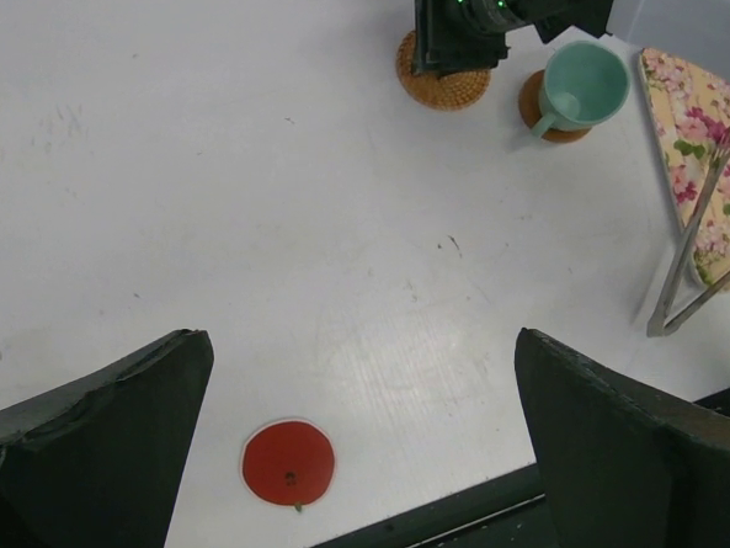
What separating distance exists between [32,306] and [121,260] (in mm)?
91

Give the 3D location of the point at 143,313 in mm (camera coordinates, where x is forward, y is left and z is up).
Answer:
(513, 214, -38)

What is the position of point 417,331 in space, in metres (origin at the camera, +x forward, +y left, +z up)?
(0.535, -0.053, -0.058)

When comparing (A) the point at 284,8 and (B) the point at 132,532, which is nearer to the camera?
(B) the point at 132,532

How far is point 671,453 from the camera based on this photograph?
73 millimetres

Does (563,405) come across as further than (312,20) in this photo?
No

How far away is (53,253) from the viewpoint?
0.516 meters

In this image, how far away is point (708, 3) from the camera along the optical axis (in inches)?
11.19

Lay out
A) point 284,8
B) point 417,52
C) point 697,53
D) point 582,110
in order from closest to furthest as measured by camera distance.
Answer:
point 697,53, point 417,52, point 582,110, point 284,8

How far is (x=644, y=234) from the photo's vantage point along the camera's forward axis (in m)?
0.581

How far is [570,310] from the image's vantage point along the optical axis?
55.5 centimetres

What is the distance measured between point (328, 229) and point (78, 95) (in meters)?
0.295

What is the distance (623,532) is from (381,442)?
17.37 inches

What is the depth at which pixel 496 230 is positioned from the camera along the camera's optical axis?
565mm

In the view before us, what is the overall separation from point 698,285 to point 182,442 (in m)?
0.602

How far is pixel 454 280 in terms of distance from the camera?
55.0 centimetres

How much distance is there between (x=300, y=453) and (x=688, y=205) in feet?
1.618

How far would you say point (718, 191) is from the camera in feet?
1.952

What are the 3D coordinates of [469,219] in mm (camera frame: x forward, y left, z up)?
(564, -110, 57)

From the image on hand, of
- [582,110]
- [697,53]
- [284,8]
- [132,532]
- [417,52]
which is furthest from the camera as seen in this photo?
[284,8]

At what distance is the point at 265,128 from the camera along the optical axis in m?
0.562

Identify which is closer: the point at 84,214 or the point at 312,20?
the point at 84,214

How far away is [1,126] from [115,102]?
113 mm
